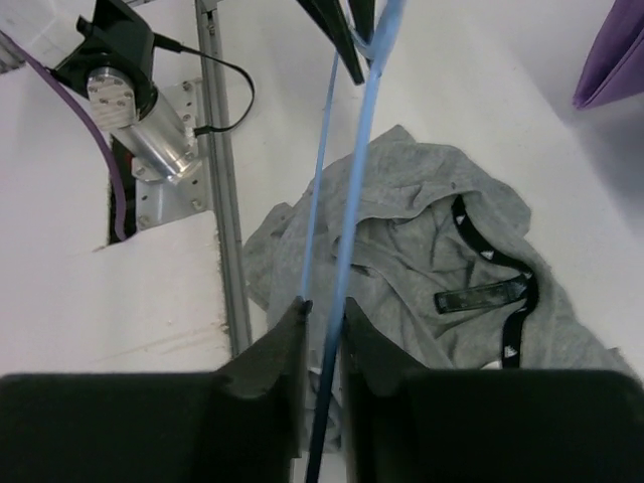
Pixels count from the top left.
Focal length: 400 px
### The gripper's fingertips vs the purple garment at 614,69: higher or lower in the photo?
lower

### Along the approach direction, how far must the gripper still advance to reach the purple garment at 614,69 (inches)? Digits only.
9

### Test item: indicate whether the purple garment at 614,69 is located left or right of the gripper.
right

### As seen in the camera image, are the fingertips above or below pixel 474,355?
above

